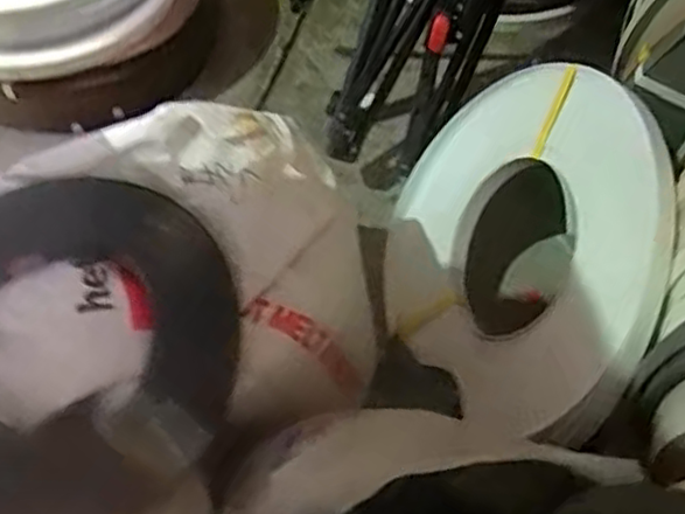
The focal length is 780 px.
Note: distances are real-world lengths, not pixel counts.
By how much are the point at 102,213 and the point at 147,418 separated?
0.668 feet

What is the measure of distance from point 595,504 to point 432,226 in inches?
20.34

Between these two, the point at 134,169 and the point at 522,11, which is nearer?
the point at 134,169

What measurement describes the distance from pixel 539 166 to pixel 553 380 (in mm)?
235

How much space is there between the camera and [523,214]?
3.010ft

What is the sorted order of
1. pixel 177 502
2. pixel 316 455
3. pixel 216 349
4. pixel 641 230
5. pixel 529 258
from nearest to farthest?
pixel 316 455 < pixel 177 502 < pixel 216 349 < pixel 641 230 < pixel 529 258

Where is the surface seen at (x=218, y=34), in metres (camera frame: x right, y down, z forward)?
(-0.179, -0.322, 1.126)

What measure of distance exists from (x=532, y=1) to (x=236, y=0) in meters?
0.477

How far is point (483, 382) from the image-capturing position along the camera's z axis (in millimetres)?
817

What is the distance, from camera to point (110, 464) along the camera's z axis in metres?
0.590

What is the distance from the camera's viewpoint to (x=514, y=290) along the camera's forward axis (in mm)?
981

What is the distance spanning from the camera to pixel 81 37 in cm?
97.9

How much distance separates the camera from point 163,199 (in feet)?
2.320

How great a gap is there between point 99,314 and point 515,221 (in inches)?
19.95

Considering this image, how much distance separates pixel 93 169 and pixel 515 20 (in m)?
0.832

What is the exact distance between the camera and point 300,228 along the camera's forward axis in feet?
2.305

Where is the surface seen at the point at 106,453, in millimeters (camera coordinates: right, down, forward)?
(-180, 151, 593)

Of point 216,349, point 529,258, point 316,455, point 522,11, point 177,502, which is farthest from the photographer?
point 522,11

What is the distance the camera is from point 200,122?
71.2cm

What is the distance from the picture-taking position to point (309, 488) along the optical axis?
488 millimetres

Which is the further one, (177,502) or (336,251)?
(336,251)

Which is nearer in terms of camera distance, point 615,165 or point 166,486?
point 166,486

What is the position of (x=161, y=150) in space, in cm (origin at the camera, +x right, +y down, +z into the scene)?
(-16.5, -9.7, 70.6)
